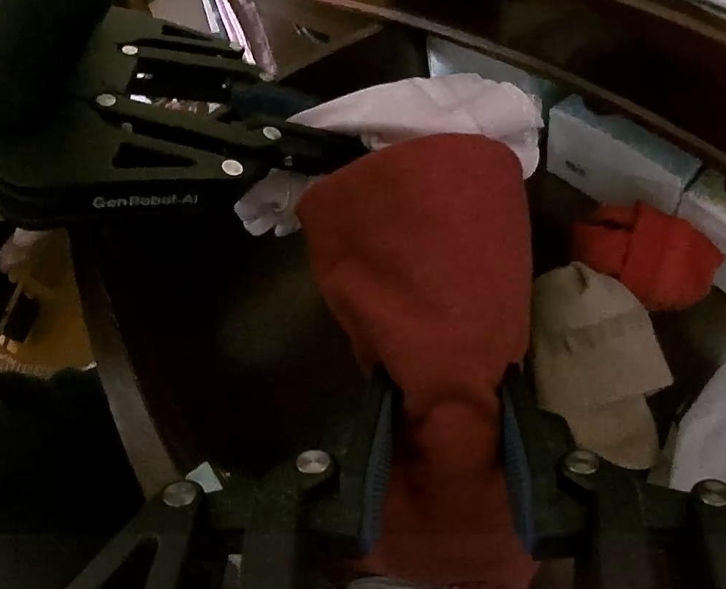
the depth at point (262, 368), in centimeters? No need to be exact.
It's 23 centimeters away.
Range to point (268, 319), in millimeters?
I'd estimate 246 millimeters.
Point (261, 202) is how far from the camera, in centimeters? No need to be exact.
Close to 17 centimeters.
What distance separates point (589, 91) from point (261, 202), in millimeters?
Around 141 millimeters.
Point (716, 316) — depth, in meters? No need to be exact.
Depth: 0.18 meters.
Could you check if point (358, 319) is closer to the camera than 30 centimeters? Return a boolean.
True
